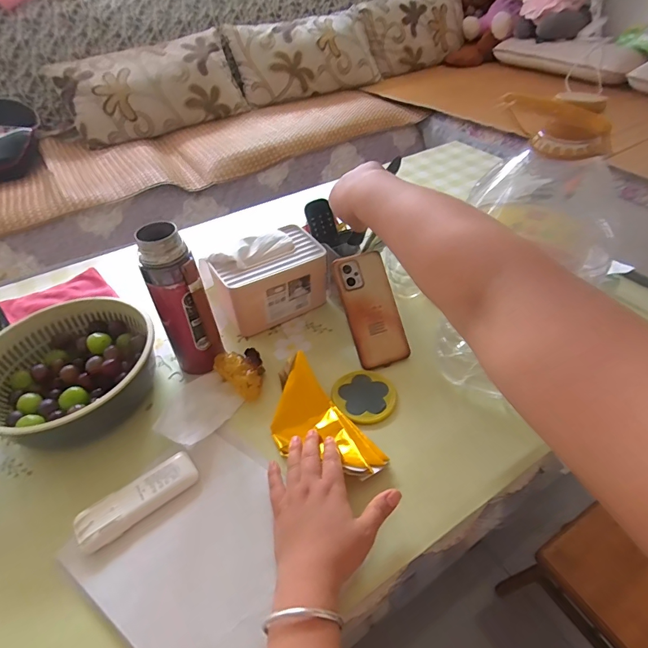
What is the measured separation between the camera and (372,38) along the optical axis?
191.5 cm

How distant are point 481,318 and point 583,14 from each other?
6.943 ft

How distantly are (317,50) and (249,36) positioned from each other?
28.3 centimetres

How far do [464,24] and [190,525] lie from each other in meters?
2.53

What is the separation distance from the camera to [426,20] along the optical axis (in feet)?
6.51

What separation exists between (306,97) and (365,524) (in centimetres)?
184.9

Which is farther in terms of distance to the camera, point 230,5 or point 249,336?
point 230,5

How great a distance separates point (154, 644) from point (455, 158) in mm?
1180

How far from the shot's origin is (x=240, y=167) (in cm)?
133.1

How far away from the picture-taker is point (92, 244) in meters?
1.18

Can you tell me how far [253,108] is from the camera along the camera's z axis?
5.565 ft

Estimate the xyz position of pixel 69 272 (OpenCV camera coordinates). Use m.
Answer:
(-0.498, -0.100, 0.787)

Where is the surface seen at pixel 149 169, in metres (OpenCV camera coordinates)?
(-0.544, -0.484, 1.259)

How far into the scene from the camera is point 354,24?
185.0 centimetres

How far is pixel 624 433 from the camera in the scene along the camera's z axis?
0.20 meters

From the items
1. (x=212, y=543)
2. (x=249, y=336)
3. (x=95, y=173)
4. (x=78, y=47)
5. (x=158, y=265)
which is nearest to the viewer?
(x=212, y=543)

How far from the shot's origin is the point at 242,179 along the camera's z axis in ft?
4.40

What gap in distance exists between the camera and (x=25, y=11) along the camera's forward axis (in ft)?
4.78

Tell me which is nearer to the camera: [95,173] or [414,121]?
[95,173]

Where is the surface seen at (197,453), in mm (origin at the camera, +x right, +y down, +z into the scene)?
(-150, 154, 478)

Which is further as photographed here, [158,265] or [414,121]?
[414,121]

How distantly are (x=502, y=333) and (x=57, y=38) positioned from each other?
196.4 cm

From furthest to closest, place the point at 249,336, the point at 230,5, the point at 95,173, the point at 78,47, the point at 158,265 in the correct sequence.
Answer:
the point at 230,5 > the point at 78,47 > the point at 95,173 > the point at 249,336 > the point at 158,265
